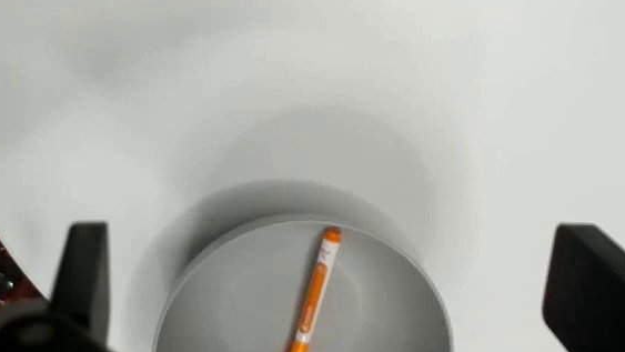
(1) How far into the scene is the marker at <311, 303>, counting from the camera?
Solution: around 50 cm
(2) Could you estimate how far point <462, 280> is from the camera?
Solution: around 55 cm
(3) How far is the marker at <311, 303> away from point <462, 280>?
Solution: around 11 cm
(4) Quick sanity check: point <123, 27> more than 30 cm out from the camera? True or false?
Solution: true
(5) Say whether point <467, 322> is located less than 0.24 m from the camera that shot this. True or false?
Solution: false
